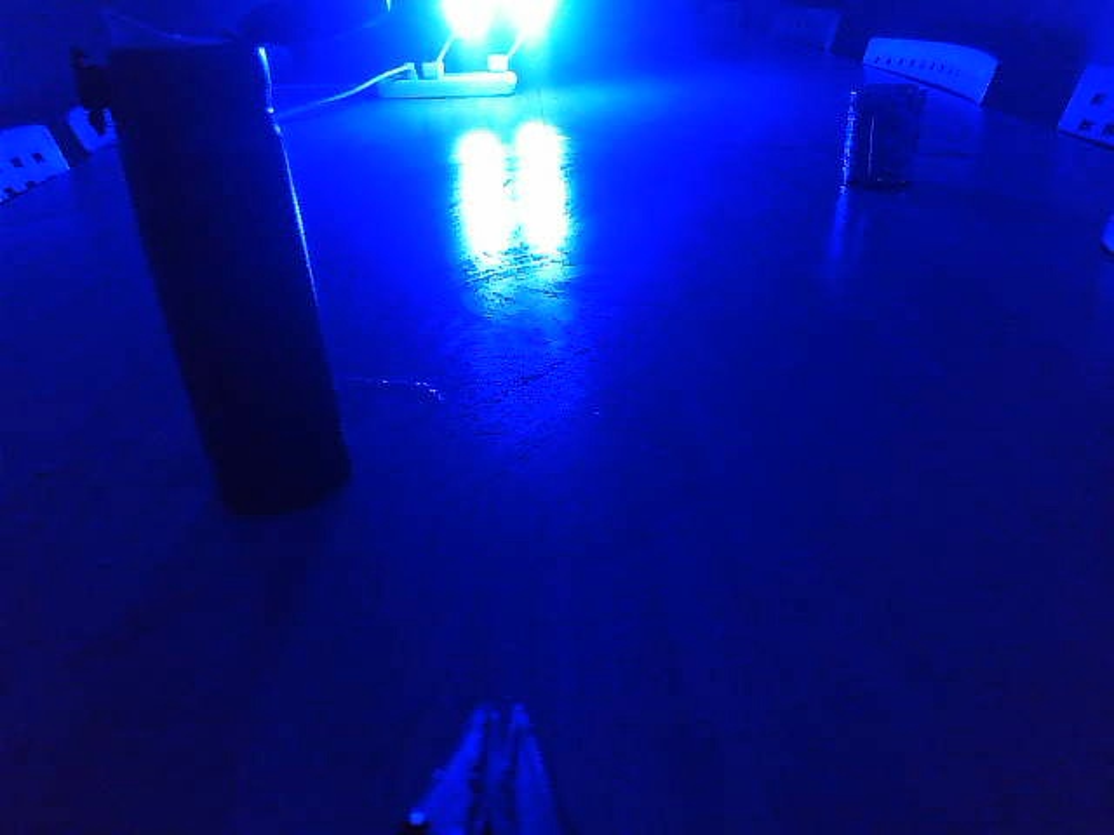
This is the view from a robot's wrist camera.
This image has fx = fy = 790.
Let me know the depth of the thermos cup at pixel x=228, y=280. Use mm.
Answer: 329
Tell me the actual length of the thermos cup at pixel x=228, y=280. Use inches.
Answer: 8.0
